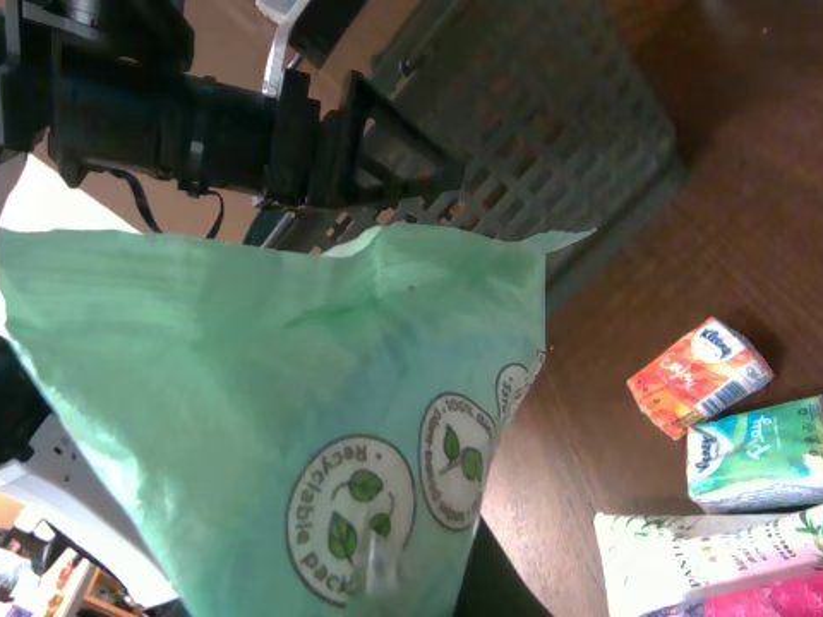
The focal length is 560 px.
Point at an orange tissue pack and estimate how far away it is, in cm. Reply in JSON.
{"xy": [710, 371], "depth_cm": 36.5}
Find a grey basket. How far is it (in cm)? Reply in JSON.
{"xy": [523, 91], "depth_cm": 46.0}
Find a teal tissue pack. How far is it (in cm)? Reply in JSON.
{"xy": [314, 523], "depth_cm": 6.2}
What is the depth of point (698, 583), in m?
0.284
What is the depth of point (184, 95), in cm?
28.8
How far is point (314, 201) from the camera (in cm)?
28.4
